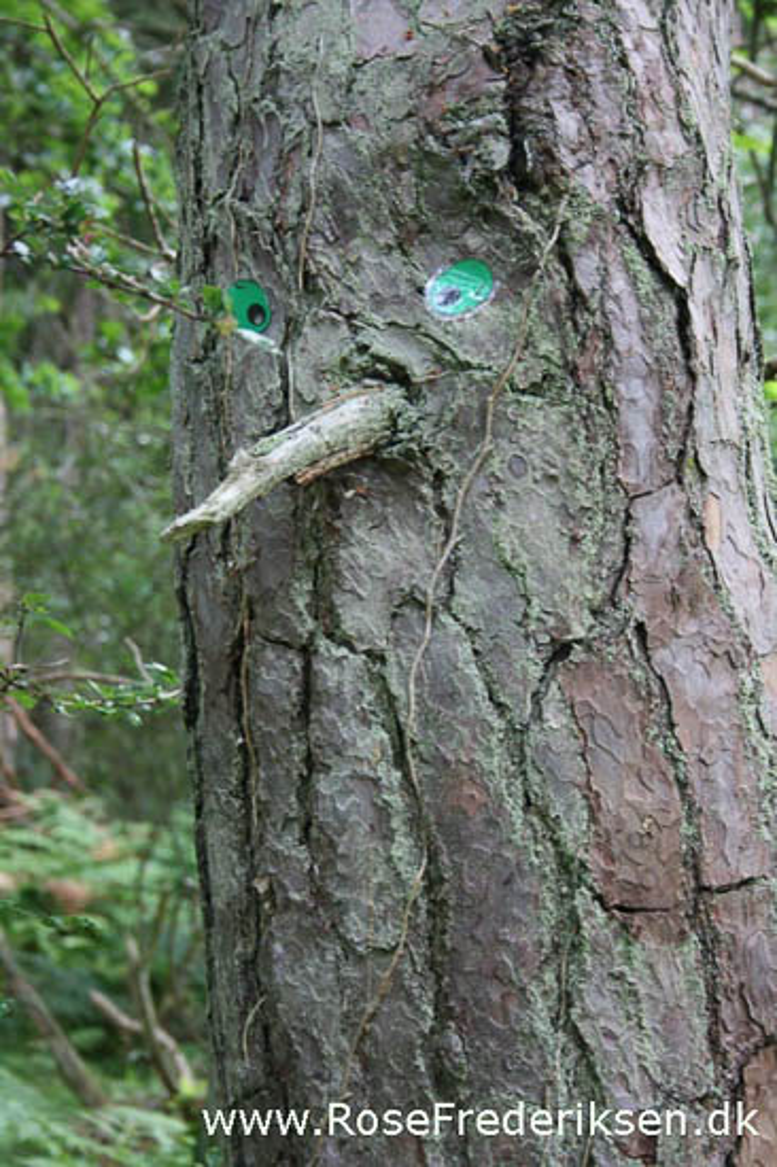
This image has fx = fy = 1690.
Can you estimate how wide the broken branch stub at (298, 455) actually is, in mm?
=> The broken branch stub at (298, 455) has a width of 42 millimeters.
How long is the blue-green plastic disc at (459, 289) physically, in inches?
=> Taking its longest dimension, the blue-green plastic disc at (459, 289) measures about 2.1 inches.
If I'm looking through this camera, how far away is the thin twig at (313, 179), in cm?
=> Relative to the camera, the thin twig at (313, 179) sits at a depth of 130.1 centimeters.
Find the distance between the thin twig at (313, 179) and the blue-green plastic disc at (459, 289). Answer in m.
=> The actual distance between the thin twig at (313, 179) and the blue-green plastic disc at (459, 289) is close to 0.145 meters.
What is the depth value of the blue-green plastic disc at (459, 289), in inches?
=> The camera sees the blue-green plastic disc at (459, 289) at a depth of 50.2 inches.
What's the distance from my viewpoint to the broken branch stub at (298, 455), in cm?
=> The broken branch stub at (298, 455) appears at a camera distance of 120.4 centimeters.
